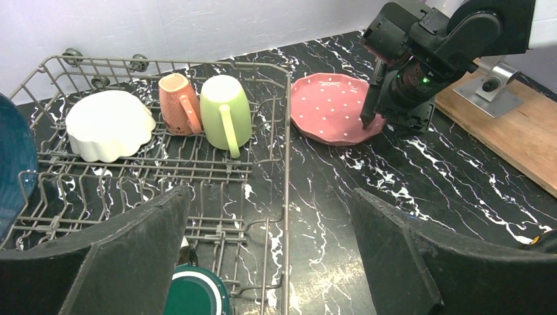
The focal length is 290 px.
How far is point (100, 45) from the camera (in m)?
0.54
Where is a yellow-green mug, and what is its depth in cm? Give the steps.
Pixel: (223, 98)
Edge pixels: (218, 75), (234, 157)
Size in pixels = √((234 - 218)² + (157 - 75)²) = 84 px
Actual size ≈ 12.6 cm
Depth = focal length · actual size / size in pixels = 290 · 12.6 / 84 = 43.5 cm
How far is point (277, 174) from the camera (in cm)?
46.8
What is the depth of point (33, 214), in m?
0.40
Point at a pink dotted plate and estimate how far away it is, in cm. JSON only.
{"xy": [328, 94], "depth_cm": 58.0}
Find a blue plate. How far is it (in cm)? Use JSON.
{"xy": [18, 150], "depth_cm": 41.7}
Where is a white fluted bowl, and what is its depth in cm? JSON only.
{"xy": [111, 124], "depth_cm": 44.8}
